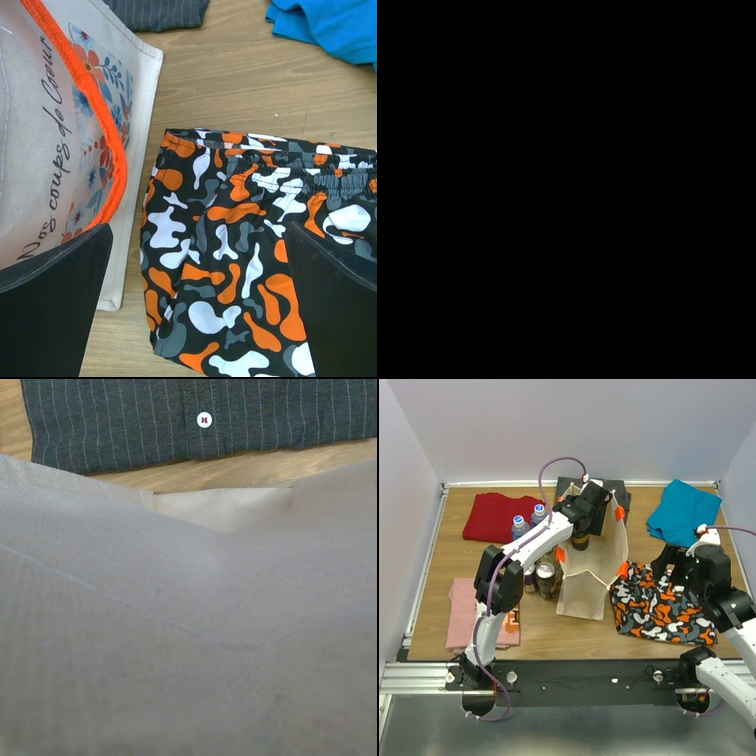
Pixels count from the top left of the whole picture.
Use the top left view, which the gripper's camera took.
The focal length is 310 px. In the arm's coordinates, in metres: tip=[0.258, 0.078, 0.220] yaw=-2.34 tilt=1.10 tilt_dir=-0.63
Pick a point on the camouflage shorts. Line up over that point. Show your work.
Camouflage shorts: pixel (270, 260)
Going straight down, the gripper lands at: (250, 243)
Error right in the picture ≈ 0.020 m
Error up in the picture ≈ -0.016 m
Picture right, in the arm's axes = (cos(yaw), sin(yaw)) = (cos(-2.34), sin(-2.34)) = (-0.696, -0.718)
Picture up, in the arm's axes = (-sin(yaw), cos(yaw)) = (0.718, -0.696)
Move = error right × picture right + error up × picture up = 0.020 × (-0.696, -0.718) + (-0.016) × (0.718, -0.696) = (-0.025, -0.003) m
New position = tip + move = (0.258, 0.078) + (-0.025, -0.003) = (0.233, 0.075) m
Length of the move = √((-0.025)² + (-0.003)²) = 0.025 m
Lined up before moving (within 0.02 m)? 0.025 ≥ 0.02, so no
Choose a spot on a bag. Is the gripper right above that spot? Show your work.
Bag: pixel (26, 157)
Going straight down, the gripper lands at: (250, 243)
Error right in the picture ≈ -0.111 m
Error up in the picture ≈ 0.050 m
Picture right, in the arm's axes = (cos(yaw), sin(yaw)) = (cos(-2.34), sin(-2.34)) = (-0.696, -0.718)
Picture up, in the arm's axes = (-sin(yaw), cos(yaw)) = (0.718, -0.696)
Move = error right × picture right + error up × picture up = -0.111 × (-0.696, -0.718) + 0.050 × (0.718, -0.696) = (0.113, 0.045) m
New position = tip + move = (0.258, 0.078) + (0.113, 0.045) = (0.371, 0.123) m
Length of the move = √(0.113² + 0.045²) = 0.122 m
Lined up (within 0.02 m)? 0.122 ≥ 0.02, so no
